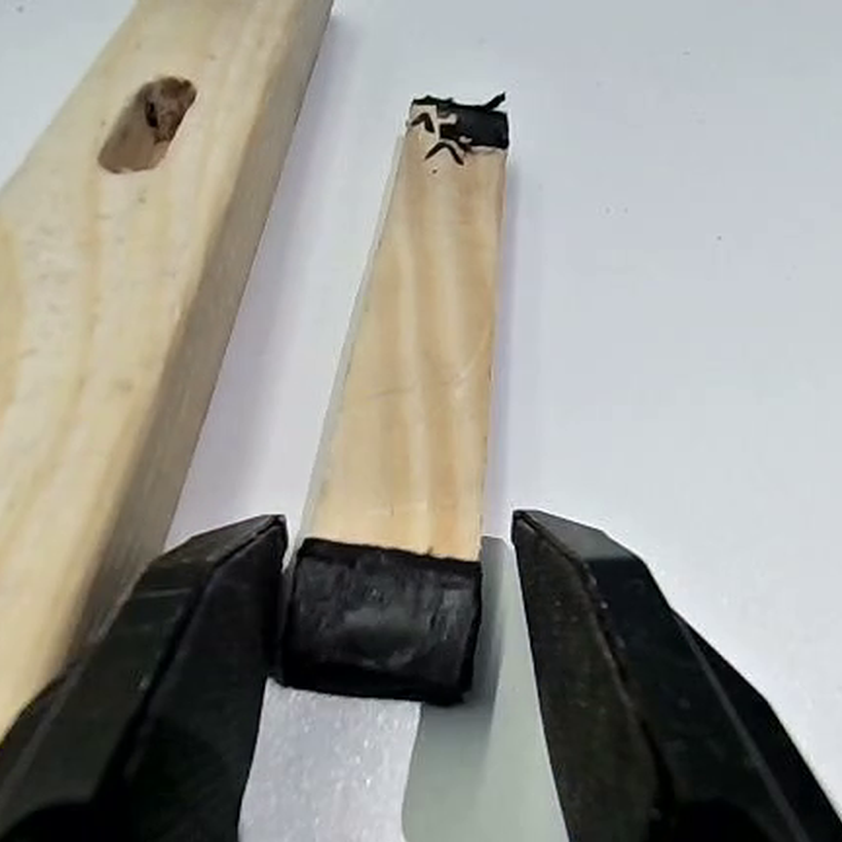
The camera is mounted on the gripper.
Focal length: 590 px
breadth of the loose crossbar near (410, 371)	0.028m
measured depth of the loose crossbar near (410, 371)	0.106m
